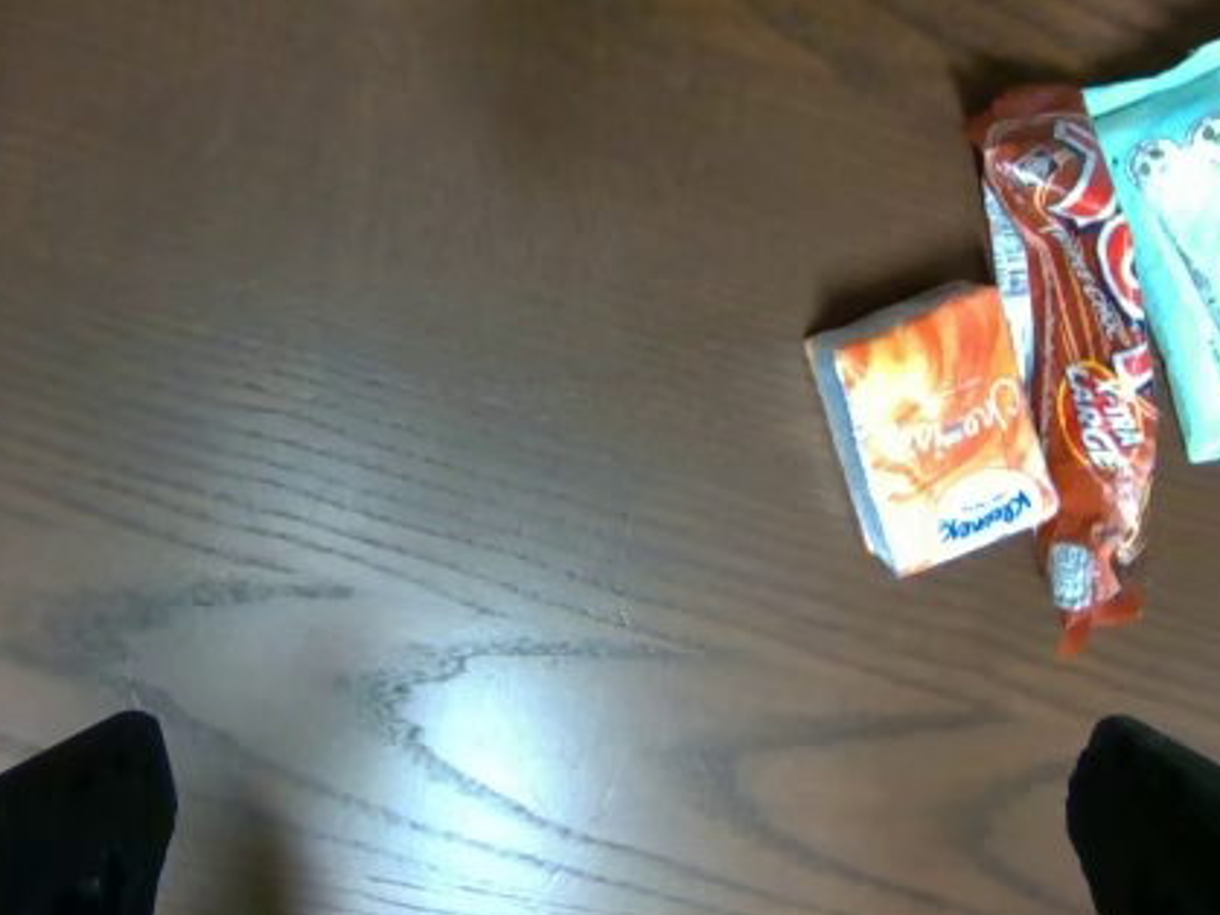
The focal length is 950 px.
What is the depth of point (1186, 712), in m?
0.33
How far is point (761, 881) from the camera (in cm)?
32.5
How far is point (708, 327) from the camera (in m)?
0.28
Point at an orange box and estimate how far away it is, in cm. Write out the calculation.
Pixel: (918, 368)
Opposite edges: (897, 308), (973, 549)
Apparent size = √((973 − 897)² + (549 − 308)²) = 253 px
Actual size ≈ 7.4 cm
Depth = focal length × actual size ÷ apparent size = 950 × 7.4 ÷ 253 = 27.8 cm
